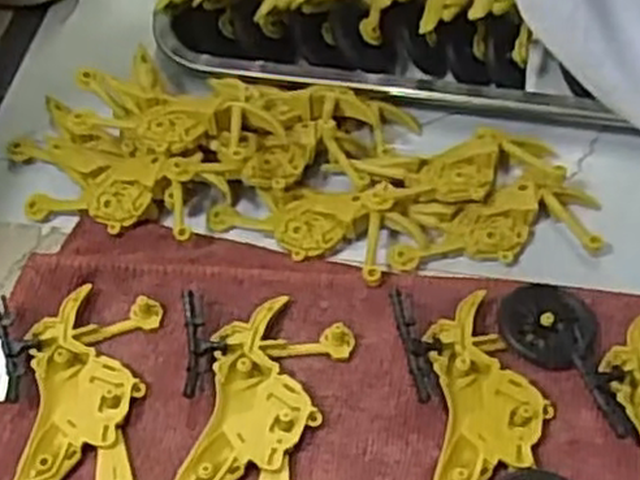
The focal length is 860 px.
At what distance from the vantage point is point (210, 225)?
1.340 feet

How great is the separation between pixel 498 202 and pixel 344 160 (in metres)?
0.074

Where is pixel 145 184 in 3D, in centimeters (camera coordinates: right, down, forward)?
(-8.1, -2.6, 39.6)

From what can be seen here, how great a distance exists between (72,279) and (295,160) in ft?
0.385

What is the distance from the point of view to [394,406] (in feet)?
1.124

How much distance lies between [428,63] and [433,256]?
11.5 cm

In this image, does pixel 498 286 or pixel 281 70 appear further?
pixel 281 70

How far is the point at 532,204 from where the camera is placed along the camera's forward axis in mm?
402

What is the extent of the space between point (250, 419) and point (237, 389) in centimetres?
1.7

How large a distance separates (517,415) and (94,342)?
0.575ft

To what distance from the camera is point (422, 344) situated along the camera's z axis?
342 millimetres

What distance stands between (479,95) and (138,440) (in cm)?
23.4

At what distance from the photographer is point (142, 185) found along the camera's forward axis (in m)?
0.398

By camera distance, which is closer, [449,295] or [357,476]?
[357,476]

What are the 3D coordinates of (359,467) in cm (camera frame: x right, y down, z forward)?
(1.5, 8.8, 32.7)

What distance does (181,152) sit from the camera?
39.3 cm

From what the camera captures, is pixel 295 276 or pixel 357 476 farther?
pixel 295 276

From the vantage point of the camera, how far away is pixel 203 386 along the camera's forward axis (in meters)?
0.345

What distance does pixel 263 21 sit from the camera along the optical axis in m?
0.455

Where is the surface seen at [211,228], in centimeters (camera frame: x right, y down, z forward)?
(-5.2, -0.5, 40.8)

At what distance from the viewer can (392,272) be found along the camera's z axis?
0.386m

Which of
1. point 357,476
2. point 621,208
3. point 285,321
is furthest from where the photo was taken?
point 621,208

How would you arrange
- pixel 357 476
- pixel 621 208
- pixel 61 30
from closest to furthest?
pixel 357 476 → pixel 621 208 → pixel 61 30
